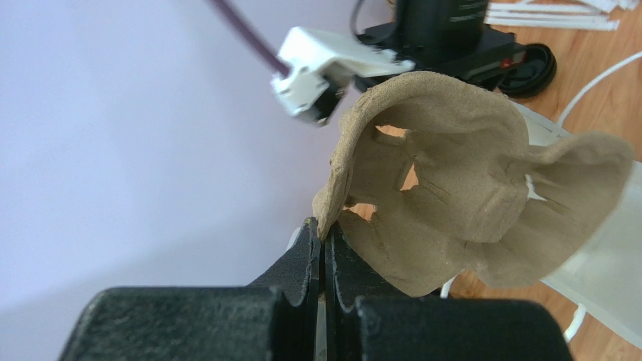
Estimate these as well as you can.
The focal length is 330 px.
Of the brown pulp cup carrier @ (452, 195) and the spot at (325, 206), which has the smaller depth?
Checking the brown pulp cup carrier @ (452, 195) against the spot at (325, 206), the one with less depth is the spot at (325, 206).
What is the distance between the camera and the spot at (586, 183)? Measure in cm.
From the lens, the spot at (586, 183) is about 15 centimetres away.
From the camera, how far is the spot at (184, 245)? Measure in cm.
Along the camera's viewing axis, the spot at (184, 245) is 66 centimetres out.
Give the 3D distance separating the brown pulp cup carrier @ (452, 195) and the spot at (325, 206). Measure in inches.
Taking depth into account, the brown pulp cup carrier @ (452, 195) and the spot at (325, 206) are 3 inches apart.
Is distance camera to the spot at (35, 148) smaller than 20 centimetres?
No
